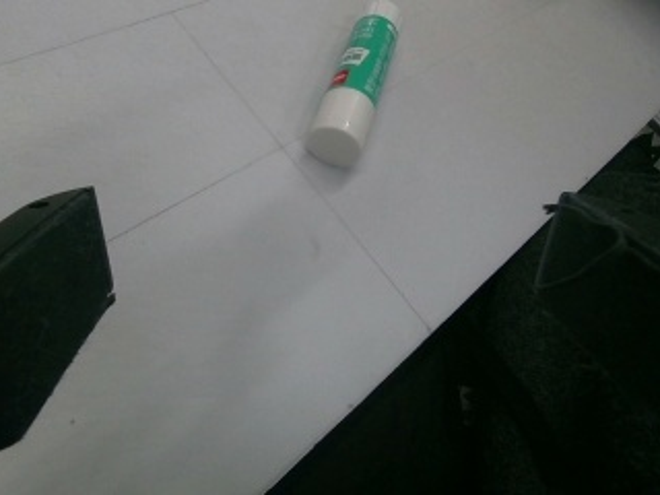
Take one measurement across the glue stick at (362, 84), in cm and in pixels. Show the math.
Physical size ≈ 2.2 cm
Edges: (336, 73), (379, 91)
Size in pixels = sqrt((379 - 336)^2 + (91 - 73)^2) = 47 px
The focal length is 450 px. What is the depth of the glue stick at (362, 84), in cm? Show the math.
Distance = focal length * physical size / size in pixels = 450 * 2.2 / 47 = 21.1 cm
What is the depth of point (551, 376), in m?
0.224
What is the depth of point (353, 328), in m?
0.185
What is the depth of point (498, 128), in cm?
25.6
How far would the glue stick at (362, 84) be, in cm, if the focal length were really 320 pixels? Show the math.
Distance = focal length * physical size / size in pixels = 320 * 2.2 / 47 = 15.0 cm
